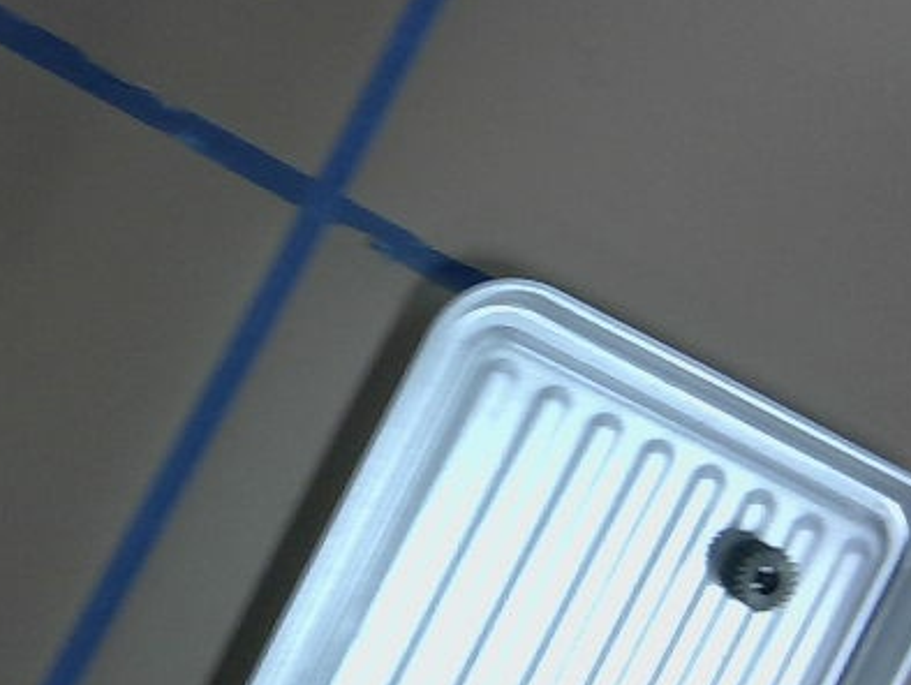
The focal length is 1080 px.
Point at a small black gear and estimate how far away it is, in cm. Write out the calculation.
Pixel: (757, 570)
Edges: (711, 549), (792, 593)
Apparent size = sqrt((792 - 711)**2 + (593 - 549)**2) = 92 px
Real size ~ 3.2 cm
Depth = focal length * real size / apparent size = 1080 * 3.2 / 92 = 37.6 cm
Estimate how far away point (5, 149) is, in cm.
32.3
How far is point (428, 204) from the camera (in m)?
0.342
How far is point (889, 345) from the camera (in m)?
0.368
